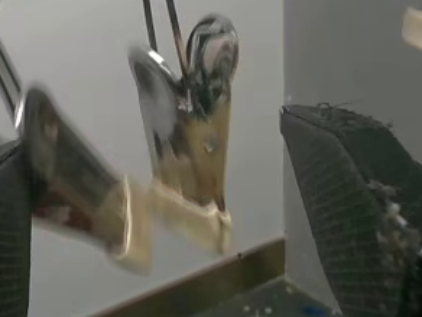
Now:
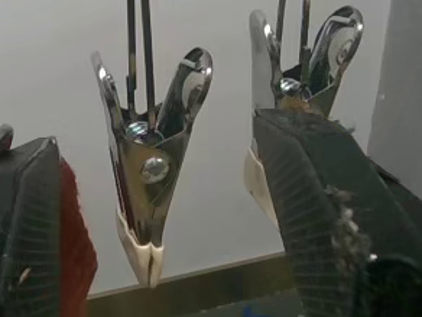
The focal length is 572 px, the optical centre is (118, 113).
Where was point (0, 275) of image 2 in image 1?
on the gripper
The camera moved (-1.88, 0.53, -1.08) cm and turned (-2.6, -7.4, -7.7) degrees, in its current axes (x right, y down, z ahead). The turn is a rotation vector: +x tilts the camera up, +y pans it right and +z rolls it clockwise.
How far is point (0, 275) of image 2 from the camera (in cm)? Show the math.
Same point in image 1: it moves with the camera, so can't triangulate
Depth by eye ≈ 6.7 cm
